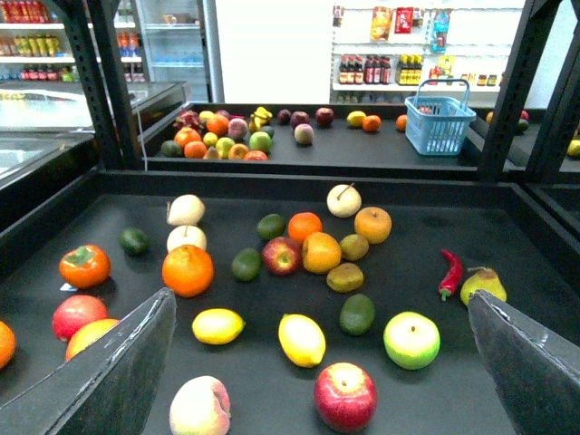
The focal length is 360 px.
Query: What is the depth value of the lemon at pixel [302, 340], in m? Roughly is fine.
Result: 0.54 metres
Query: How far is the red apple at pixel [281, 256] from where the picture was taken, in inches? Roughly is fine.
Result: 29 inches
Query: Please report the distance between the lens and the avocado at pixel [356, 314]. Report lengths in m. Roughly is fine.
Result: 0.60 metres
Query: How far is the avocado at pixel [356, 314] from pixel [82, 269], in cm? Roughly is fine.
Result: 52 centimetres
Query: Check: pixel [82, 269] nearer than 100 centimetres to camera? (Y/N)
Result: Y
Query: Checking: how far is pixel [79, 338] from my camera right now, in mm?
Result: 514 millimetres
